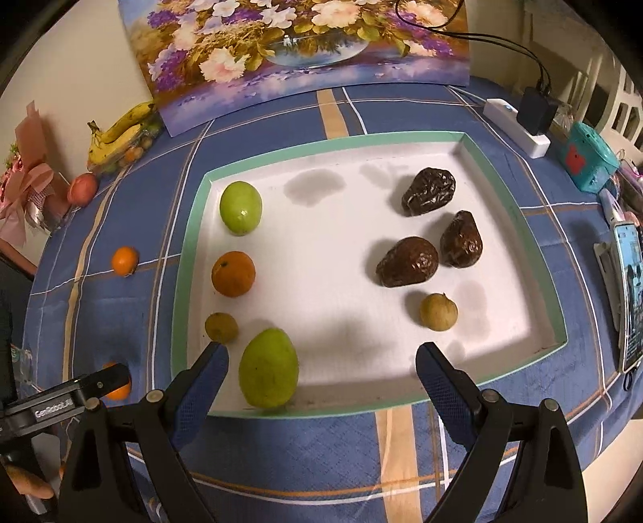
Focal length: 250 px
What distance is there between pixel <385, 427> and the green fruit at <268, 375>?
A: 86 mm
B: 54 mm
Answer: A
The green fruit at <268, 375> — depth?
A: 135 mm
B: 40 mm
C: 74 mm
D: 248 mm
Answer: A
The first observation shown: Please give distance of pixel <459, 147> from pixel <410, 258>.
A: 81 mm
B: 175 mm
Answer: B
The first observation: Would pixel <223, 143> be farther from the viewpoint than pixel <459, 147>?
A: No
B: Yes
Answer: B
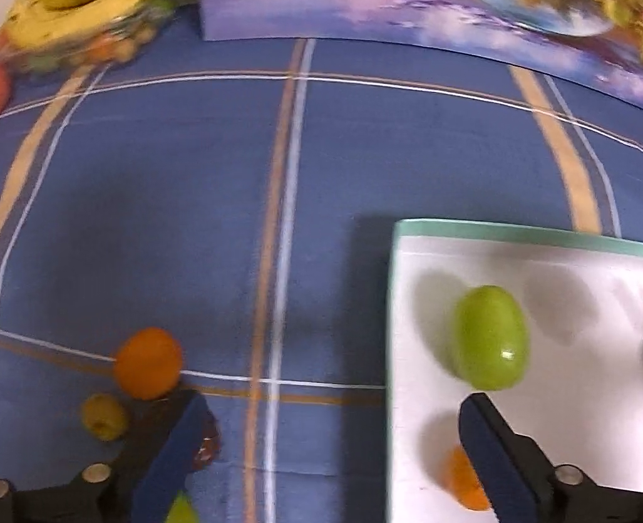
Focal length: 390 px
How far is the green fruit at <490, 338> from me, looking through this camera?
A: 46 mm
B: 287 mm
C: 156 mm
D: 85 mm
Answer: C
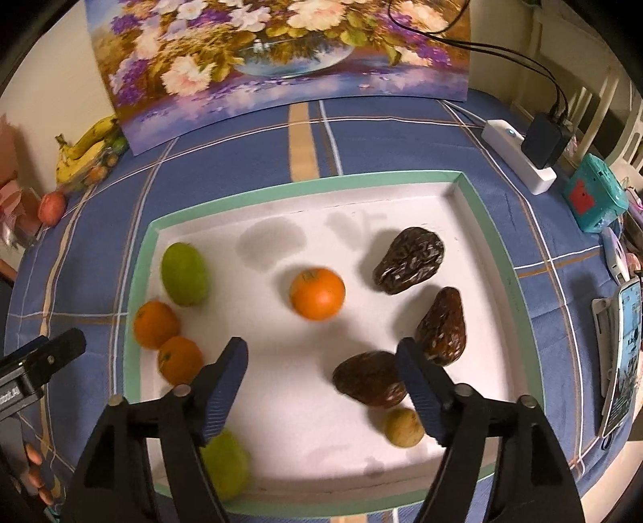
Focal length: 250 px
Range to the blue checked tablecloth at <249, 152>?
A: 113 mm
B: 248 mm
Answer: B
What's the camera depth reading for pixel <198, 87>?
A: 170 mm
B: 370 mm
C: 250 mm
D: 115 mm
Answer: C
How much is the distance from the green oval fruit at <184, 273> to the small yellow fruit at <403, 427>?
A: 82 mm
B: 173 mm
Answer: B
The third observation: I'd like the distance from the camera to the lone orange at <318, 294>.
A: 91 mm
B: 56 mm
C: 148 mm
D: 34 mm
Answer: C
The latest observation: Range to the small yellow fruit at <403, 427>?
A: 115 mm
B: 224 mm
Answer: A
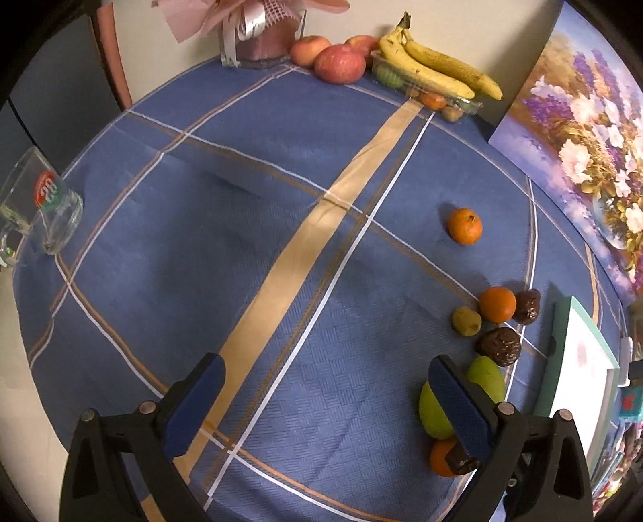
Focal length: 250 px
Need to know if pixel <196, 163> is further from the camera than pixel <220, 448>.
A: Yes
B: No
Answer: A
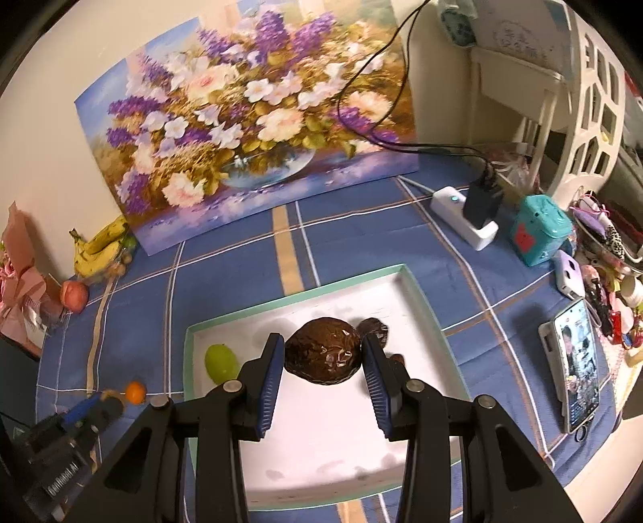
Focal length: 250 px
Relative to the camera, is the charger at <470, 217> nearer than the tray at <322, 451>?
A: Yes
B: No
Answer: B
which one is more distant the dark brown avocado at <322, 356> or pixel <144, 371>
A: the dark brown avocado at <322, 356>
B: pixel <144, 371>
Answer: B
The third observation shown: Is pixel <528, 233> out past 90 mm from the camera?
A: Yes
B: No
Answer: A
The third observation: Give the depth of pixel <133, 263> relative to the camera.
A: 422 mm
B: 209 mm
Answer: B
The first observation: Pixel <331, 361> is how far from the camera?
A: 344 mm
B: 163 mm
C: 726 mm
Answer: B
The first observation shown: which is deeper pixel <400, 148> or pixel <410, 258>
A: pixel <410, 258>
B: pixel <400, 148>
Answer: B
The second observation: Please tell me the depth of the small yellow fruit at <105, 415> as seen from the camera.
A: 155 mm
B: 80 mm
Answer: A
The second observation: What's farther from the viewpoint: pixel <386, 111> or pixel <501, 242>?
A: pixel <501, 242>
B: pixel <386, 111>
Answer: B
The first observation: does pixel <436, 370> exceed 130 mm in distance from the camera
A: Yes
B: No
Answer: B
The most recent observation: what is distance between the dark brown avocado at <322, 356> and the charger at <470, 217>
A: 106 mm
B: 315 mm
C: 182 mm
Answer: B
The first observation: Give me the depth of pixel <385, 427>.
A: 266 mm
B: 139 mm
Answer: B
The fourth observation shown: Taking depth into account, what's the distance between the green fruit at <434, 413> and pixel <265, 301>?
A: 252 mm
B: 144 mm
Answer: B
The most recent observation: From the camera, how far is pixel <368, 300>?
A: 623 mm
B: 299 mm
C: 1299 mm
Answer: B
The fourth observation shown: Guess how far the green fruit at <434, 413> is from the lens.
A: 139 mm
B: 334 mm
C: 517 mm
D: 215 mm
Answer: A
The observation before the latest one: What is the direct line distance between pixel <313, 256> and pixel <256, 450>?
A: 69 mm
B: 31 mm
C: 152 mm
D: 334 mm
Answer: C
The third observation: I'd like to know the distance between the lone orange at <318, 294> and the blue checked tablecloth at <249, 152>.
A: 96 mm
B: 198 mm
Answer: B
